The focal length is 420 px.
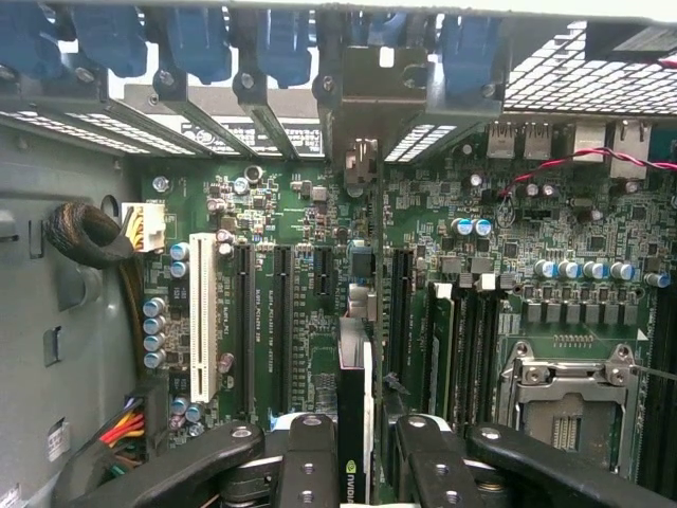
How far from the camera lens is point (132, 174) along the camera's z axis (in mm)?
213

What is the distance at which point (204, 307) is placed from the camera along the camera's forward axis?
8.27 inches

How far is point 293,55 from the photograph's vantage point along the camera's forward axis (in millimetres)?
95

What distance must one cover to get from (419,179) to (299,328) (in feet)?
0.329

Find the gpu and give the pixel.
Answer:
[353,398]

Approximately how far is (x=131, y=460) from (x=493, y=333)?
19.1 centimetres

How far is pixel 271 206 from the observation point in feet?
0.707

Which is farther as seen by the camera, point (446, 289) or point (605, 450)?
point (605, 450)

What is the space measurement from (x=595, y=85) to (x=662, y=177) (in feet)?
0.366

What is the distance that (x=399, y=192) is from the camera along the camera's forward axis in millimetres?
215

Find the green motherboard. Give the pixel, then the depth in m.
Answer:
(285, 212), 0.216 m

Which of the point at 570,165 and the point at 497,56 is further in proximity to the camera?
the point at 570,165

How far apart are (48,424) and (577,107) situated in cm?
24.8

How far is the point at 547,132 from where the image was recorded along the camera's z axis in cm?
19.6

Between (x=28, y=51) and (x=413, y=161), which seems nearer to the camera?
(x=28, y=51)

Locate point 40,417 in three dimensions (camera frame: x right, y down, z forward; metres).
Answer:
(-0.112, 0.060, 0.156)

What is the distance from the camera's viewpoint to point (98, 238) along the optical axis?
0.557 feet

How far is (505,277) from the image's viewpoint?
0.202 m

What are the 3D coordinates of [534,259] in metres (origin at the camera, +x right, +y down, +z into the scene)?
(0.104, 0.000, 0.219)
